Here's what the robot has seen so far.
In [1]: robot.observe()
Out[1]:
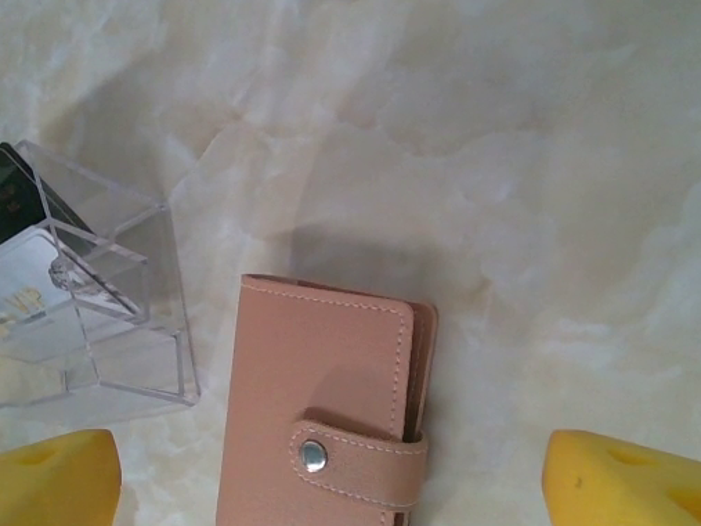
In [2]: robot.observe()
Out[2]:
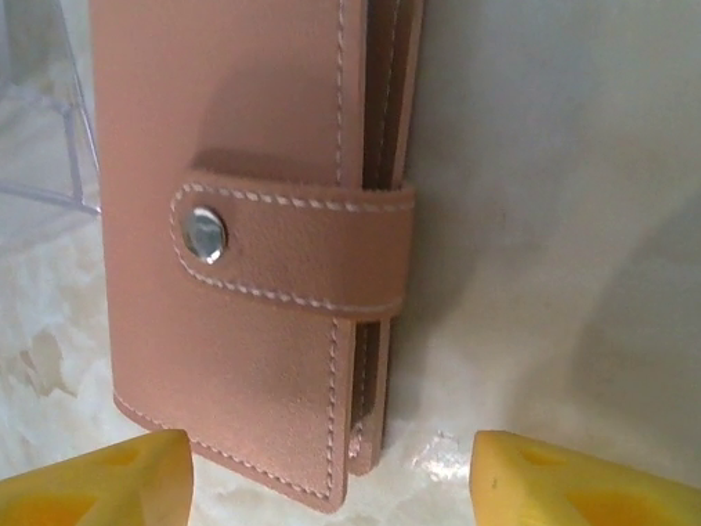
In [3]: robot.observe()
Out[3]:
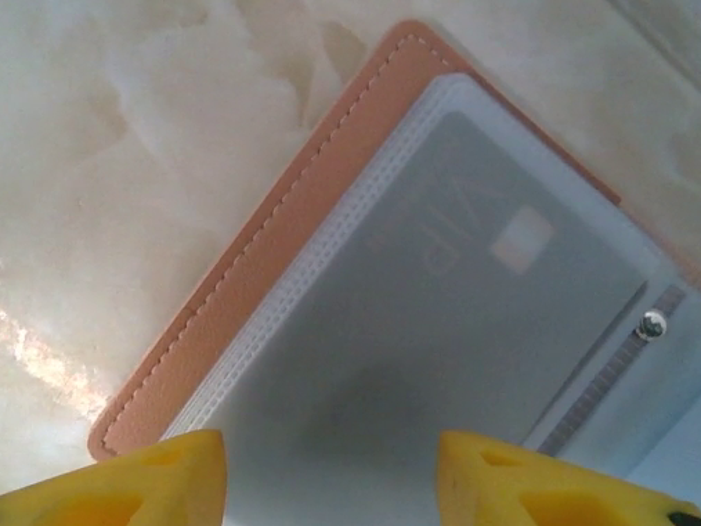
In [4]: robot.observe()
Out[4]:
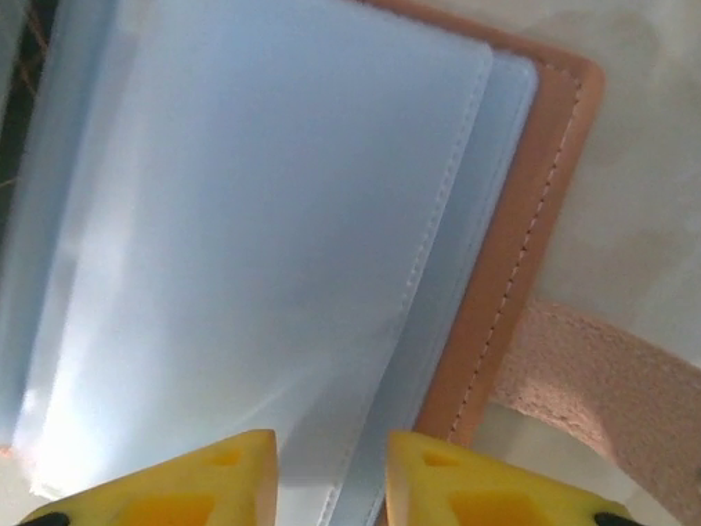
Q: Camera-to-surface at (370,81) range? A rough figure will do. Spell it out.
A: Nine centimetres
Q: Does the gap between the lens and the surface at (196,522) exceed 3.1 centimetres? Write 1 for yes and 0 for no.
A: 1
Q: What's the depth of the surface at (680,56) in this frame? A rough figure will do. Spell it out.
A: Nine centimetres
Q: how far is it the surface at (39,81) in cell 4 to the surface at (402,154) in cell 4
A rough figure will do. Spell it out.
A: Six centimetres
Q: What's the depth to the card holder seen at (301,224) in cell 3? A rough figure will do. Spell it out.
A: Eleven centimetres
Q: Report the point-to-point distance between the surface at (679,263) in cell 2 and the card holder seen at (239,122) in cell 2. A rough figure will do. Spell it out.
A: Seven centimetres
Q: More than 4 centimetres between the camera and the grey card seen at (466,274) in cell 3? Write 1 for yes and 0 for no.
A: 1
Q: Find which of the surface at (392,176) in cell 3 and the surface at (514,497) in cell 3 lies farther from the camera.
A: The surface at (392,176) in cell 3
